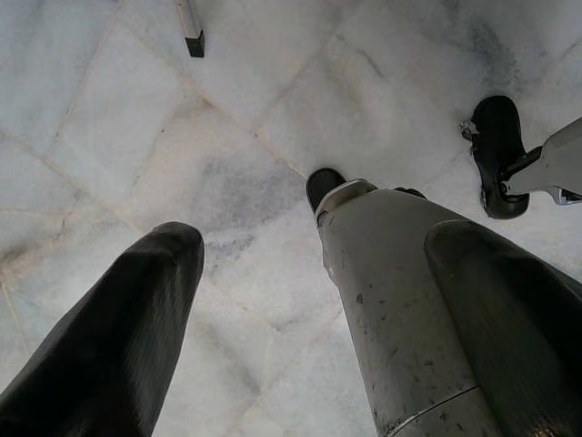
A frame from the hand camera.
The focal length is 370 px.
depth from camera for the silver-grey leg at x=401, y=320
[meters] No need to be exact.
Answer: approx. 0.11 m
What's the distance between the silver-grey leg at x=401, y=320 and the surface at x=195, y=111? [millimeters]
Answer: approx. 544 mm
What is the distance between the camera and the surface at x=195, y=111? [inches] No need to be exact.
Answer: approx. 23 in
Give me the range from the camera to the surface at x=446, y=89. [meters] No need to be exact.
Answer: approx. 0.56 m
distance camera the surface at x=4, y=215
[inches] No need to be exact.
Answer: approx. 25 in
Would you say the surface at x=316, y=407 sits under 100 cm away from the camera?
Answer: yep
